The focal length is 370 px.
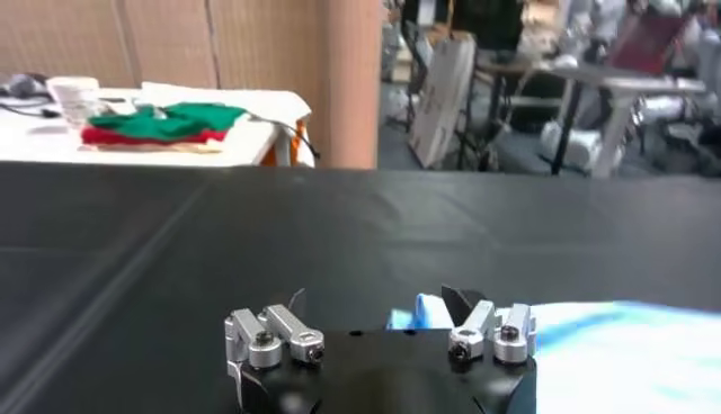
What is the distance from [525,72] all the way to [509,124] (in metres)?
2.034

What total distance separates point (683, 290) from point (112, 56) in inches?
84.72

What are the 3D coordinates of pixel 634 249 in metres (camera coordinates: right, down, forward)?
(0.295, 0.044, 0.395)

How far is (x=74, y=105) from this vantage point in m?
0.659

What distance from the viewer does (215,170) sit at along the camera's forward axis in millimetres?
548

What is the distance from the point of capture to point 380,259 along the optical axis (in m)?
0.367

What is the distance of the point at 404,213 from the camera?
1.476ft

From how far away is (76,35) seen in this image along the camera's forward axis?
1.617m

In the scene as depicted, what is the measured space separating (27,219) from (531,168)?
298.6cm

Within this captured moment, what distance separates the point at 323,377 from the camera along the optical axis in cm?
14.3

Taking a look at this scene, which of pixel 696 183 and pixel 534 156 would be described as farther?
pixel 534 156

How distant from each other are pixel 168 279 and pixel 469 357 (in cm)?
28.3

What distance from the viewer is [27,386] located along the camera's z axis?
0.239 metres

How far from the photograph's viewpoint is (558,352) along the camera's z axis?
0.827ft

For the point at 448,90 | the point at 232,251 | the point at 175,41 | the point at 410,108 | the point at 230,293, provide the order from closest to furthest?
the point at 230,293
the point at 232,251
the point at 175,41
the point at 448,90
the point at 410,108

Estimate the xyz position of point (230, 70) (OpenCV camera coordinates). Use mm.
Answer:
(-558, -589, 1573)

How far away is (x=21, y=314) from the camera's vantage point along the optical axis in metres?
0.292

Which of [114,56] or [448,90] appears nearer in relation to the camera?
[114,56]

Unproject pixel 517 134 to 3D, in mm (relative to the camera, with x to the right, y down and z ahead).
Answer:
(1540, -726, 3622)

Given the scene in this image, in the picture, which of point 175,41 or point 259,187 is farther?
point 175,41

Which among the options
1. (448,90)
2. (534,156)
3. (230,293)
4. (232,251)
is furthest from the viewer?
(534,156)

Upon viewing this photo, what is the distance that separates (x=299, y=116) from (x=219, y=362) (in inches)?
33.33

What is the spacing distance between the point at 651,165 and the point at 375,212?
3.399 m
